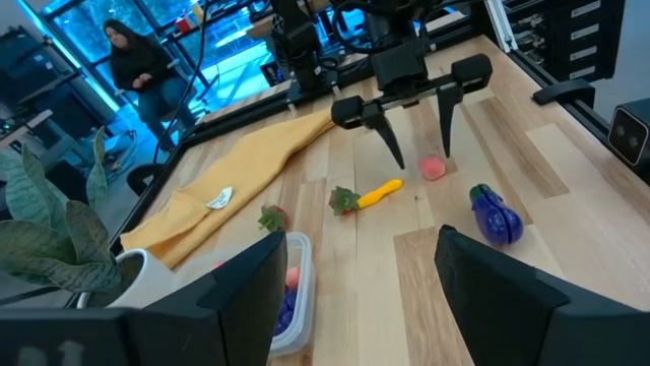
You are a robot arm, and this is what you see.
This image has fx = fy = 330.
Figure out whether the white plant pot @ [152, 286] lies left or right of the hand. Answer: left
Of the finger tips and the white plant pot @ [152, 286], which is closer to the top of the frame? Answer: the finger tips
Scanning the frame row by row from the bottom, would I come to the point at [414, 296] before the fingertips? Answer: yes
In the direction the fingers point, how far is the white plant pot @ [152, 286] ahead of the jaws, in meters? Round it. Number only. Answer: 0.22
